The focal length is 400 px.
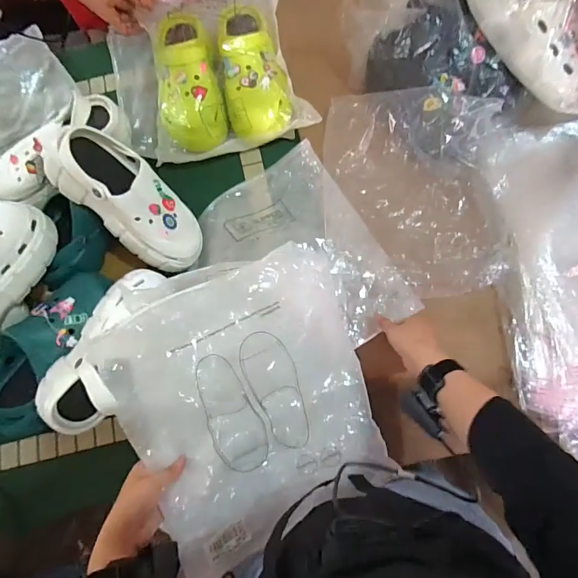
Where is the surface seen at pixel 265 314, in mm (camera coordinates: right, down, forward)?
(-31, 34, 550)

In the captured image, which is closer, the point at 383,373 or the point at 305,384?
the point at 305,384

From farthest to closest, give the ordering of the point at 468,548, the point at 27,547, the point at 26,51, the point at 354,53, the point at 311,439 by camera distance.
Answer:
the point at 26,51 → the point at 354,53 → the point at 27,547 → the point at 311,439 → the point at 468,548

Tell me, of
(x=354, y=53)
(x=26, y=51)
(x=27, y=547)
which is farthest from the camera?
(x=26, y=51)

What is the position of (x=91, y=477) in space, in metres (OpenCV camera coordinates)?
(-0.307, 0.295, 0.655)

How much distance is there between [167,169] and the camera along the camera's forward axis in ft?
2.408

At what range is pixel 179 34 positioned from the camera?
2.232 ft

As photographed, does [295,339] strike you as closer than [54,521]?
Yes

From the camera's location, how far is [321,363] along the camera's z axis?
0.583 meters

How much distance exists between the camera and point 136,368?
529 mm

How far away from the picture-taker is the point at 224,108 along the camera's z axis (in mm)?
727

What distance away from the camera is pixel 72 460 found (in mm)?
662

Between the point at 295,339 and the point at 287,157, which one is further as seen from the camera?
the point at 287,157

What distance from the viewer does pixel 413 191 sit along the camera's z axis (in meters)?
0.709

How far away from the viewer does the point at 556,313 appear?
582mm

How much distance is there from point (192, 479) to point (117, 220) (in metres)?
0.378

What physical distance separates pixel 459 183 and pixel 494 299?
21.0 cm

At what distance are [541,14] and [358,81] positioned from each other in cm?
31.2

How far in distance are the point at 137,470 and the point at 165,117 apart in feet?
1.821

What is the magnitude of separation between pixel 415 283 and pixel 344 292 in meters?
0.119

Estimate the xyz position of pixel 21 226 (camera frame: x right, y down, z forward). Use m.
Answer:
(-0.372, -0.087, 0.594)

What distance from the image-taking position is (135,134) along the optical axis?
0.771m

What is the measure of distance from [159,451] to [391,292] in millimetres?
408
